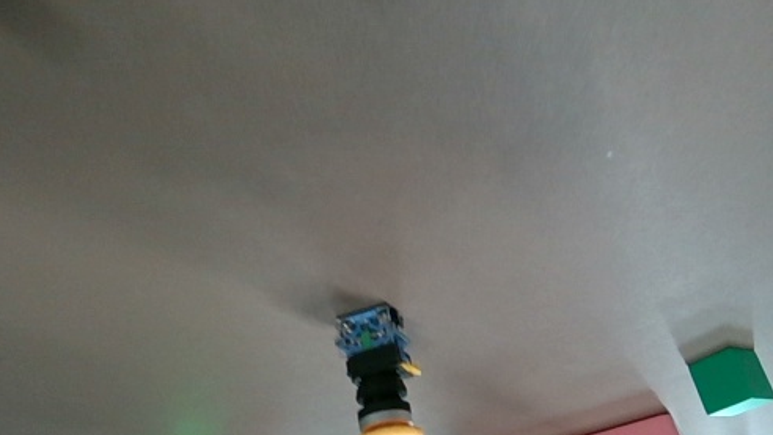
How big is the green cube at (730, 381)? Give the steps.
True size ≈ 6.3 cm
Endpoints: (700, 395), (762, 368)
Apparent size = √((762 - 700)² + (395 - 368)²) = 68 px
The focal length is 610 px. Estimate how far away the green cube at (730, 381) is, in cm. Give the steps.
Distance = focal length · true size / apparent size = 610 · 6.3 / 68 = 56.5 cm
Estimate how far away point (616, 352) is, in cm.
51.5
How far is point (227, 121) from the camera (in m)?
0.203
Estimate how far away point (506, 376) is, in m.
0.514
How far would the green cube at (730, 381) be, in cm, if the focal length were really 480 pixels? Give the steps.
Distance = focal length · true size / apparent size = 480 · 6.3 / 68 = 44.5 cm
